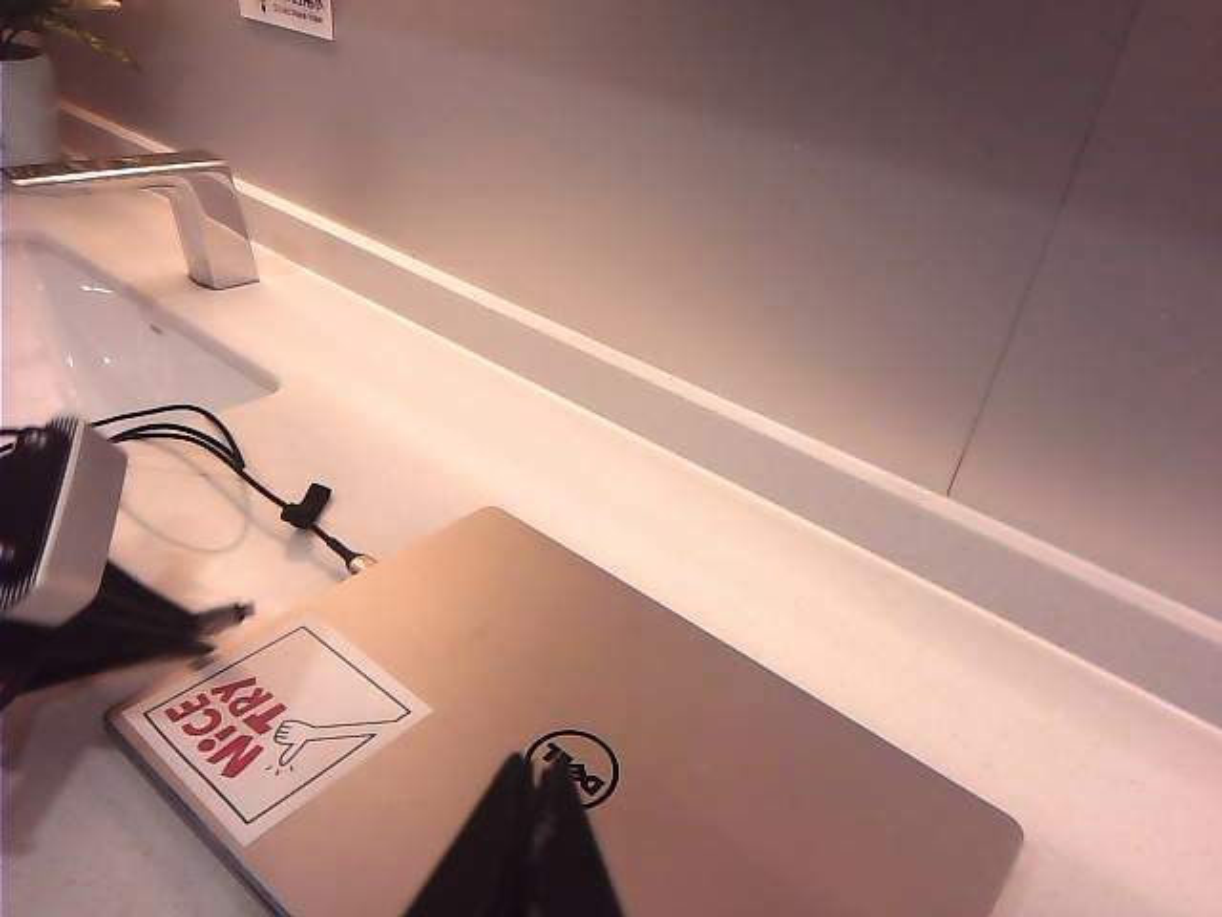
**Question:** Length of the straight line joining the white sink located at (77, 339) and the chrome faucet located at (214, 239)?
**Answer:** My estimate is 146 mm.

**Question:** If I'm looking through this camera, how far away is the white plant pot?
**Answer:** Around 964 mm.

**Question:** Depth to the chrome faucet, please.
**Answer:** Maybe 769 mm.

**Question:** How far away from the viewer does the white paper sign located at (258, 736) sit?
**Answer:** That's 358 mm.

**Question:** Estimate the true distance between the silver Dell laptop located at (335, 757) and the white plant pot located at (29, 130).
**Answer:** They're about 947 mm apart.

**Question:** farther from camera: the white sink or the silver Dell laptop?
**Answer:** I'd go with the white sink.

